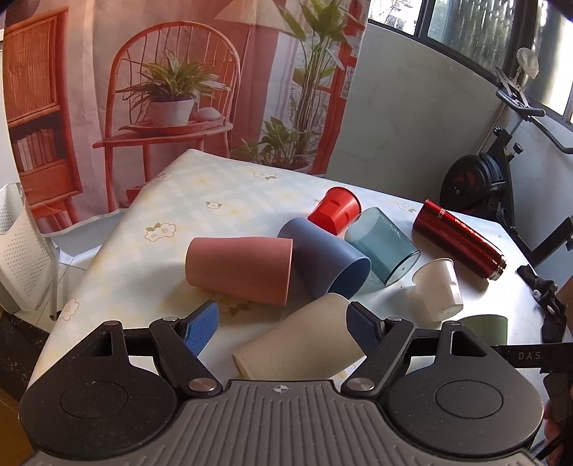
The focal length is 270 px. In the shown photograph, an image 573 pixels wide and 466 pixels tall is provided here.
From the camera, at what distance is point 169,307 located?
259 millimetres

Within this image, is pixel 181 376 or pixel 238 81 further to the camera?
pixel 238 81

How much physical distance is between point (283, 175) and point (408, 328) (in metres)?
0.469

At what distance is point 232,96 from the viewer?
75.9 centimetres

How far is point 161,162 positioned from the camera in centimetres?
77.5

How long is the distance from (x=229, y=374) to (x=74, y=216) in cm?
79.9

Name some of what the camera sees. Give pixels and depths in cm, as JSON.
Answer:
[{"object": "cream tumbler", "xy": [301, 344], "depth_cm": 19.4}]

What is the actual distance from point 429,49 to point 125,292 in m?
1.579

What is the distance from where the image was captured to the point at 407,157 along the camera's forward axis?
1.389 m

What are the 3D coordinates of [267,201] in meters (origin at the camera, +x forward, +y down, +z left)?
(0.438, -0.067, 0.023)

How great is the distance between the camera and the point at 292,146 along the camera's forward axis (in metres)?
1.011

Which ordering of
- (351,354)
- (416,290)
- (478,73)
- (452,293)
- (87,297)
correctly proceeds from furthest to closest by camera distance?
(478,73), (416,290), (452,293), (87,297), (351,354)

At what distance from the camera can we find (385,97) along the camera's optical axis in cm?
118.0

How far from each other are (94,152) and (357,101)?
1206 mm

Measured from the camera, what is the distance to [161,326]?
9.2cm

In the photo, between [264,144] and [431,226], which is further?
[264,144]

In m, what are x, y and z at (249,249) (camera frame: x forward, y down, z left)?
(0.255, 0.007, 0.030)

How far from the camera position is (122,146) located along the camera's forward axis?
2.182ft
